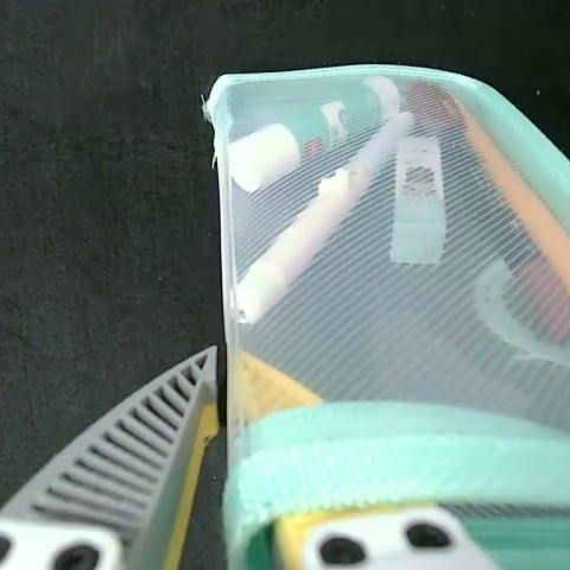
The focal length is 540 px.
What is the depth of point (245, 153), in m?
0.241
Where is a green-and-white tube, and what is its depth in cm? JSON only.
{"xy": [324, 125], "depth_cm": 24.3}
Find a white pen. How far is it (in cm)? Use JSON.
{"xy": [301, 238], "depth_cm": 22.1}
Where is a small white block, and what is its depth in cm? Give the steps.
Pixel: (416, 196)
Edge pixels: (396, 199), (445, 202)
Size in the image = √((445 − 396)² + (202 − 199)²) = 49 px
Physical size ≈ 2.0 cm
Depth = focal length × physical size / size in the image = 540 × 2.0 / 49 = 22.0 cm
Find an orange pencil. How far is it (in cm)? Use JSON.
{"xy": [544, 238], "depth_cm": 20.0}
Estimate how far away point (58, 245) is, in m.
0.275
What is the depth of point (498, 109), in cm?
22.9
